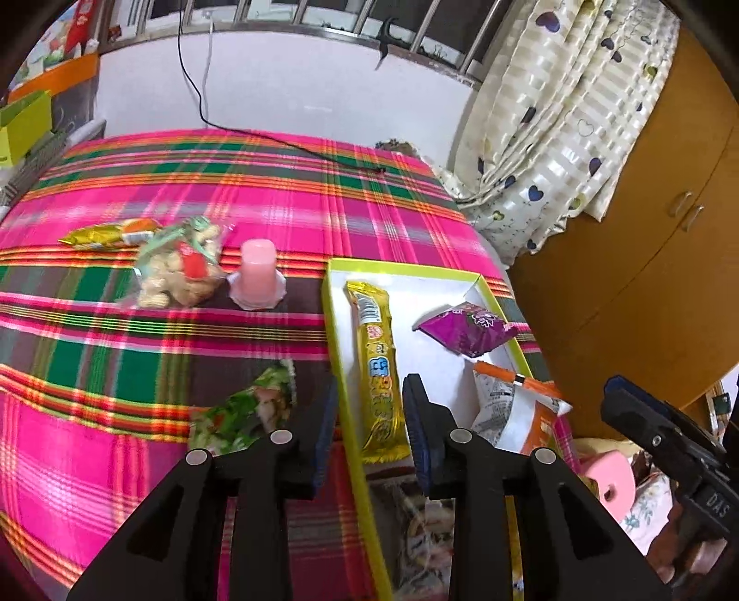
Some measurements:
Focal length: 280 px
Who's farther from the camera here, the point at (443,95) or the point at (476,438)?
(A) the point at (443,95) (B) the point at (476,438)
(A) the point at (443,95)
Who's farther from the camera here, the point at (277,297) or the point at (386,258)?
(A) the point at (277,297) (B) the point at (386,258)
(B) the point at (386,258)
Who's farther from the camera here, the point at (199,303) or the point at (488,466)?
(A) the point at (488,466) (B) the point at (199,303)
(B) the point at (199,303)
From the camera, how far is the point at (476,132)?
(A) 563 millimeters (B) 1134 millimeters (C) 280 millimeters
(A) 563 millimeters
